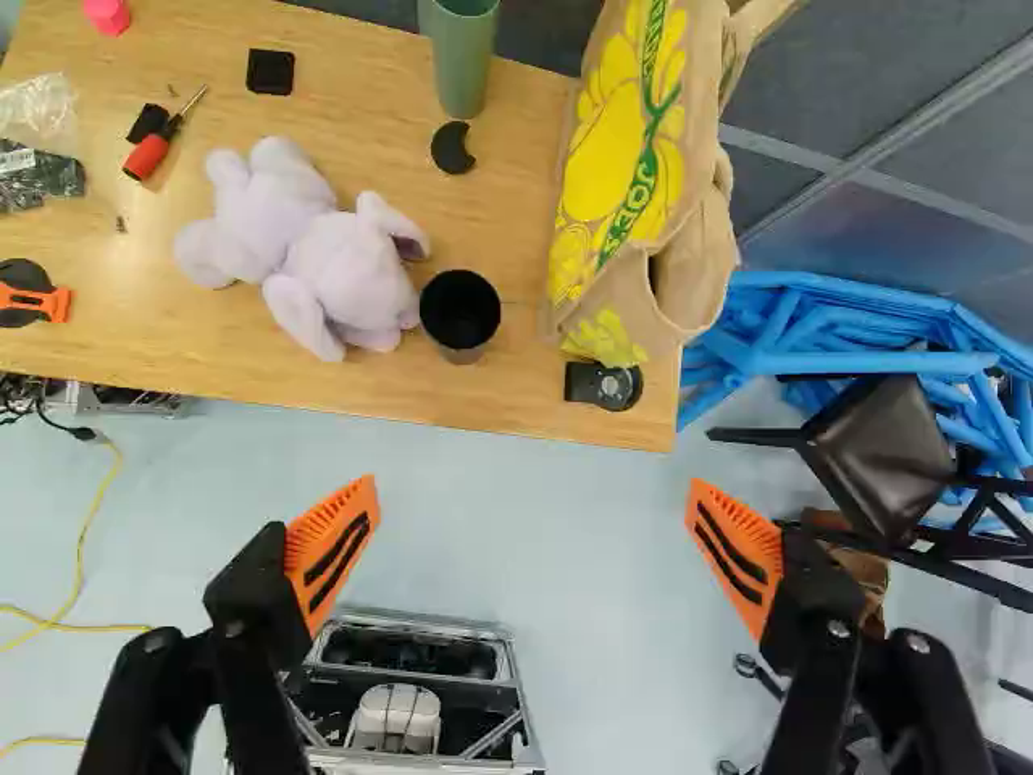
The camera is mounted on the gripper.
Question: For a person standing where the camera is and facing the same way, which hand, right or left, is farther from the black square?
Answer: right

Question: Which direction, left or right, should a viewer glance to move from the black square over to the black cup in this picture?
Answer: right

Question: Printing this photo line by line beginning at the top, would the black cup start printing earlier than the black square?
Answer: no

